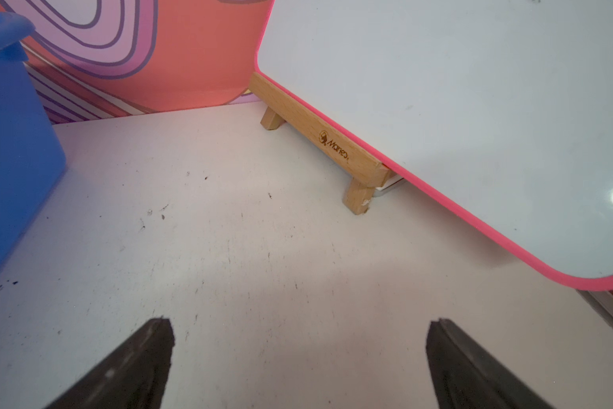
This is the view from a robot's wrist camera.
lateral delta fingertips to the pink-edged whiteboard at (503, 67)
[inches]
4.6 in right.
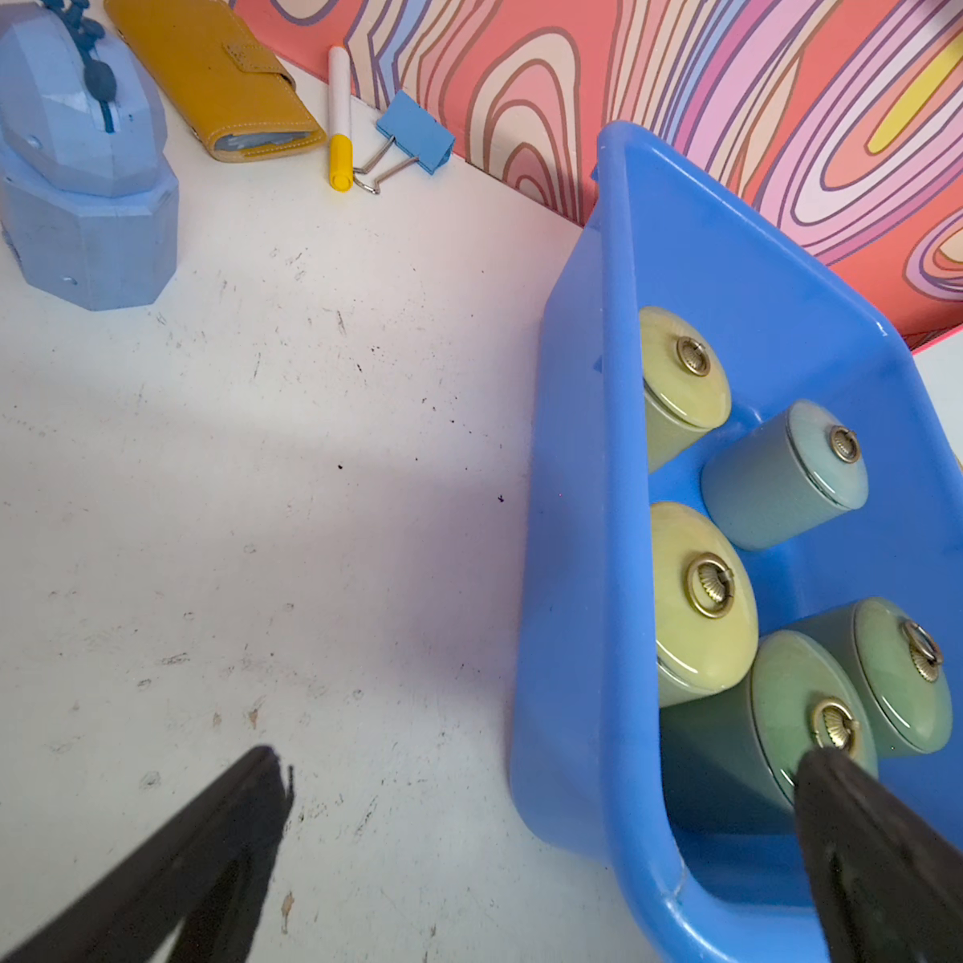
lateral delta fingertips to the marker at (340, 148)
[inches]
5.1 in left.
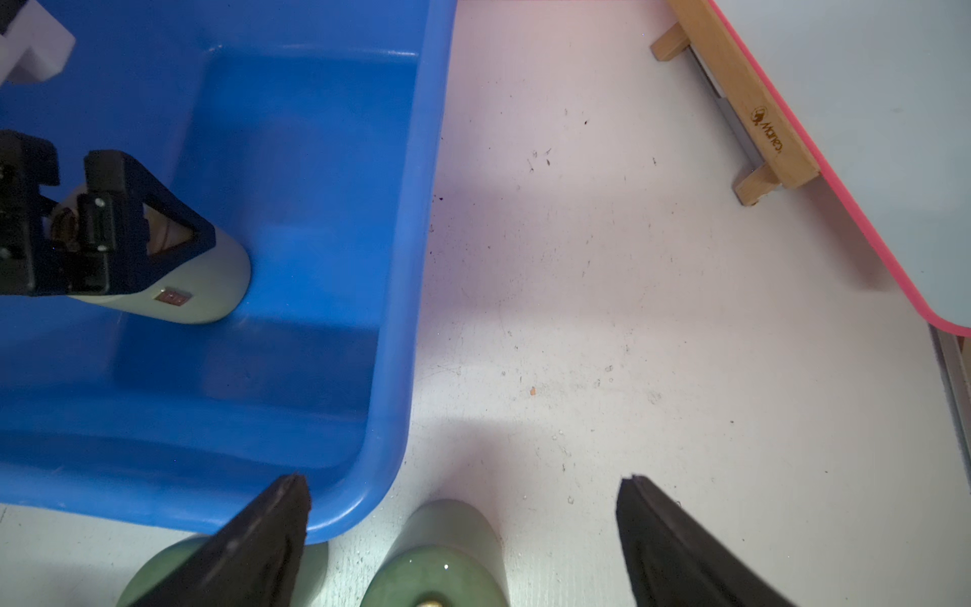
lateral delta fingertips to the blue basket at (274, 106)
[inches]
7.8 in left.
